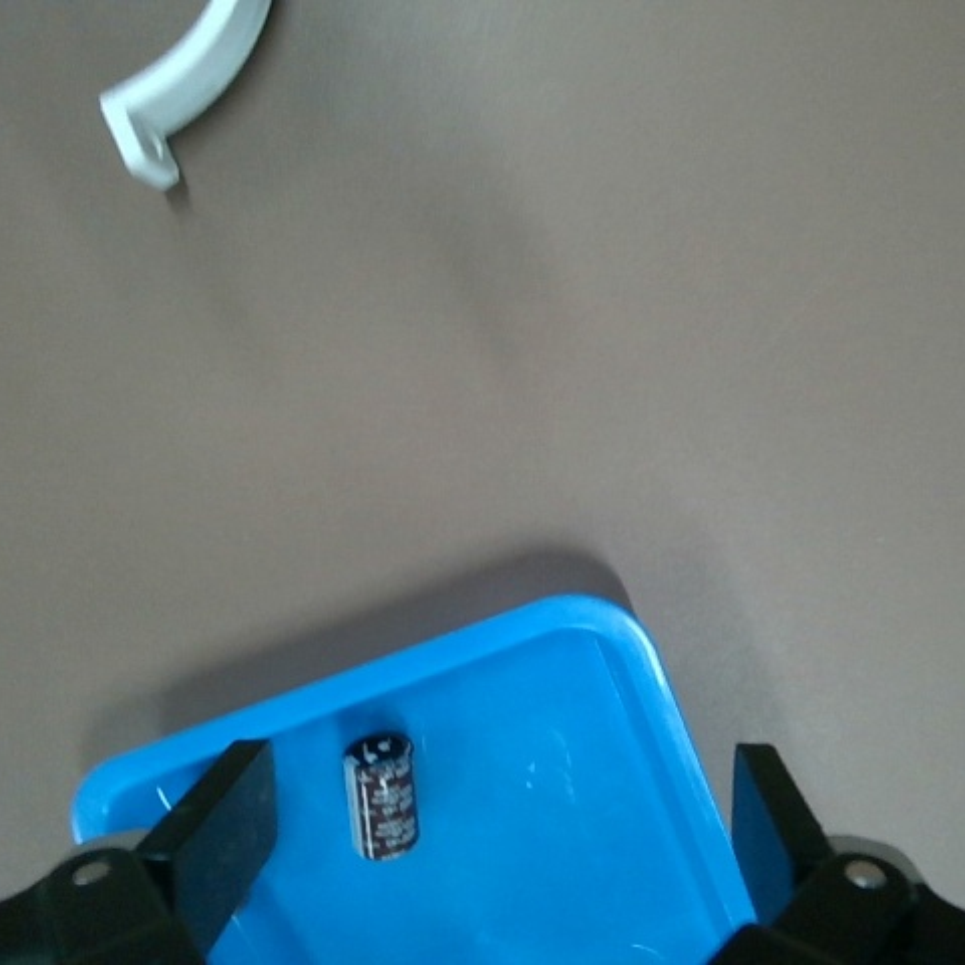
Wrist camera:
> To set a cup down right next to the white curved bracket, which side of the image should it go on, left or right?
left
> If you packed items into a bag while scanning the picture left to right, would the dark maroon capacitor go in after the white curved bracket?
yes
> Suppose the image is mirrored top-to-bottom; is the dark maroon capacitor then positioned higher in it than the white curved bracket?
yes
